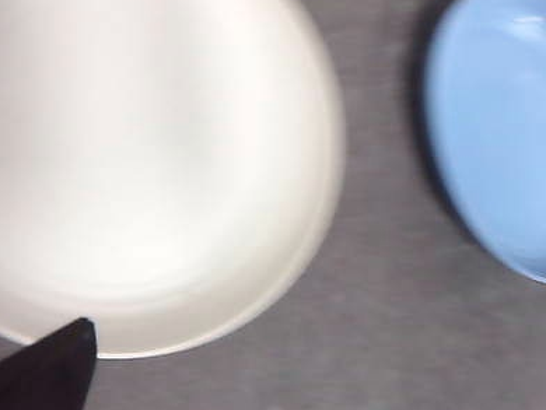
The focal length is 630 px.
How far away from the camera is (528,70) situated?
430 millimetres

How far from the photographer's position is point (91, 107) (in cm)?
28.9

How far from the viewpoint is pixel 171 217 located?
0.987ft

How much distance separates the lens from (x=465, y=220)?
1.217 feet

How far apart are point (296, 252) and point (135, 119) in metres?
0.097

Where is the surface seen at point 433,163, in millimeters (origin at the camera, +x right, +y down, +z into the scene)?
(99, -26, 384)

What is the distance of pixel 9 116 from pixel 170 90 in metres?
0.071

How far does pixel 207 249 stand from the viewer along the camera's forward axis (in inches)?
12.00

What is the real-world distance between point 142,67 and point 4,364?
0.708 feet

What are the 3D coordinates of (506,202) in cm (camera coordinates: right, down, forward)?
(15.1, -0.2, 40.1)

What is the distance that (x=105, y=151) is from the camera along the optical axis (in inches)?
11.41

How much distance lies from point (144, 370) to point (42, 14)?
16.1 cm

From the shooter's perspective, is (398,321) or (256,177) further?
(398,321)

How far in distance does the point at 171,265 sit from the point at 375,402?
136mm

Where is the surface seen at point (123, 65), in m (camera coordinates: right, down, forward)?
(-0.068, -0.065, 0.299)

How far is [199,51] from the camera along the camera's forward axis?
0.319m

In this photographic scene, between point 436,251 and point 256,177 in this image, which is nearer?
point 256,177

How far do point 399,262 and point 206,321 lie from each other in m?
0.130

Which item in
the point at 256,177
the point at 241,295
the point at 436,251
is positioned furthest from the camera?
the point at 436,251

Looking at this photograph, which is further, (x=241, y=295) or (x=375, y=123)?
(x=375, y=123)

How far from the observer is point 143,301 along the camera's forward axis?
0.287 meters

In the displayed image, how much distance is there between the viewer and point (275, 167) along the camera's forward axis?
32.5 cm

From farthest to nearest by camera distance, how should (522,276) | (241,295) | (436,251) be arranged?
(522,276) > (436,251) > (241,295)
